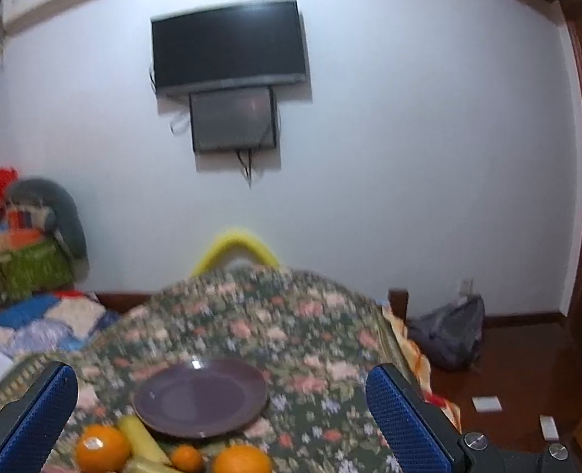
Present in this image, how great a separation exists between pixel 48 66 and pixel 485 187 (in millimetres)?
2567

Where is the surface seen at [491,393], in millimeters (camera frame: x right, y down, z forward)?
(945, 651, 1253)

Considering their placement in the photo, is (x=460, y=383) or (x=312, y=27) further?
(x=312, y=27)

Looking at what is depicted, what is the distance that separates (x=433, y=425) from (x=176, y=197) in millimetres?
1744

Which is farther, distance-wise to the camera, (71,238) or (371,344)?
(71,238)

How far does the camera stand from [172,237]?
1.73 metres

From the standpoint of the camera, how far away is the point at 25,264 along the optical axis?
4.431 ft

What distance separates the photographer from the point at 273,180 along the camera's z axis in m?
1.66

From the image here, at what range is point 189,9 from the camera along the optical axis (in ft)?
4.83

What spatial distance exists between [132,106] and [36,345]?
128.4 cm

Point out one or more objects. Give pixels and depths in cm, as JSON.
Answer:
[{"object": "small tangerine", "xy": [187, 458], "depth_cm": 30.4}, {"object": "empty purple plate", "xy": [201, 399], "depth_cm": 45.2}, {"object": "grey bag", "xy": [451, 329], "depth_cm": 142.0}]

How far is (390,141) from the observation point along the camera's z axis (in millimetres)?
1613

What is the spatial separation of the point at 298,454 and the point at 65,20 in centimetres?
234.5

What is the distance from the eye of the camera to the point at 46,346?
2.784 feet

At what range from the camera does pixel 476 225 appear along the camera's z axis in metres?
1.69

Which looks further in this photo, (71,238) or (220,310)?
(71,238)

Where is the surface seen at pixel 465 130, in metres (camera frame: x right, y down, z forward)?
(0.928, -0.556, 1.587)

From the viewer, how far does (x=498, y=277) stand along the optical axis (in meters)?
1.76
